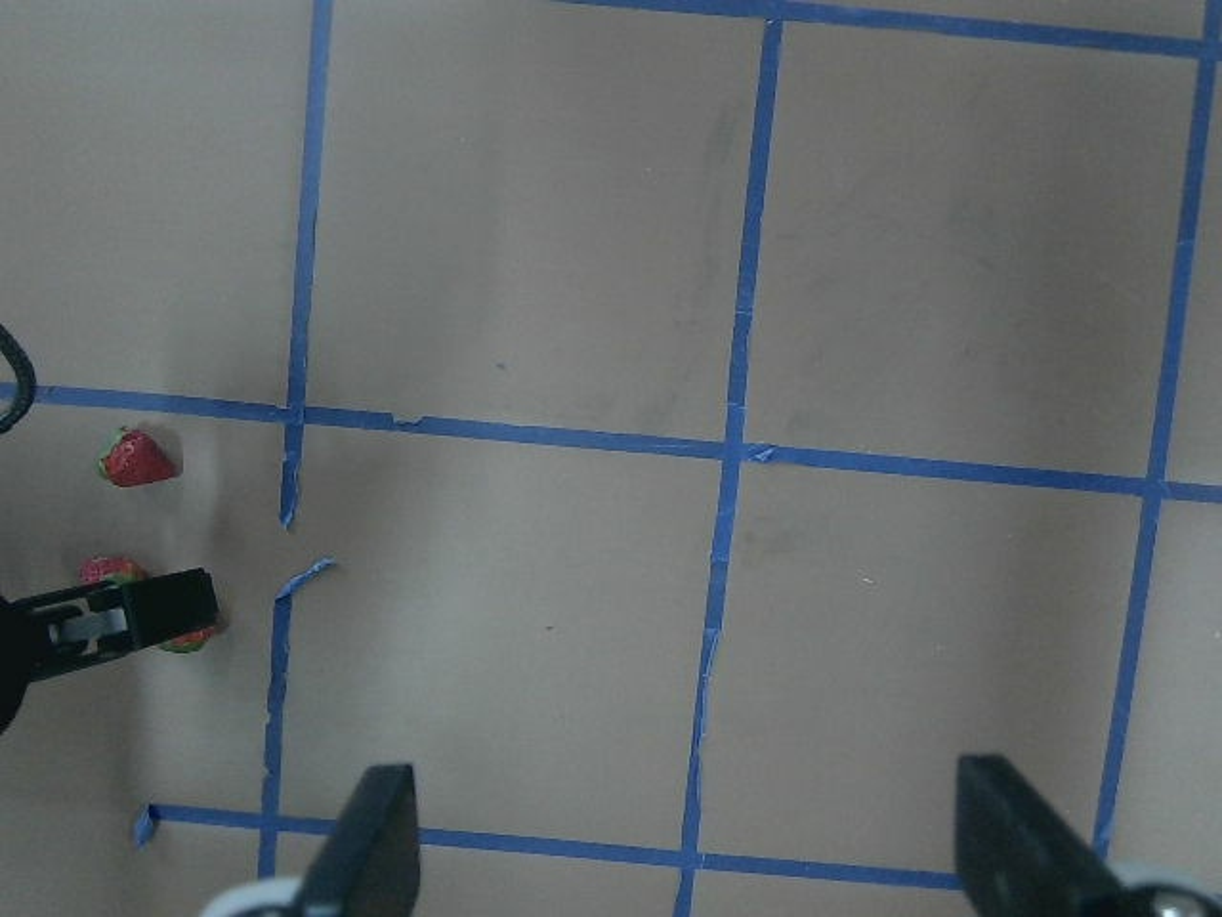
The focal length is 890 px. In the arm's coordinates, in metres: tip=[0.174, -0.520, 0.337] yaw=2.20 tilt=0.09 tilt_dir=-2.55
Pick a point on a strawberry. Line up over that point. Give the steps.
Strawberry: pixel (134, 463)
Where the gripper would land: (641, 553)
Offset right in the image ~ -0.267 m
Offset up in the image ~ 0.057 m
Image right, in the arm's axes = (cos(yaw), sin(yaw)) = (cos(2.20), sin(2.20)) = (-0.589, 0.808)
Image up, in the arm's axes = (-sin(yaw), cos(yaw)) = (-0.808, -0.589)
Move = offset right * image right + offset up * image up = -0.267 * (-0.589, 0.808) + 0.057 * (-0.808, -0.589) = (0.111, -0.249) m
New position = tip + move = (0.174, -0.520) + (0.111, -0.249) = (0.285, -0.769) m
Length of the move = sqrt(0.111**2 + (-0.249)**2) = 0.273 m
Lined up before moving (within 0.02 m)? 0.273 >= 0.02, so no
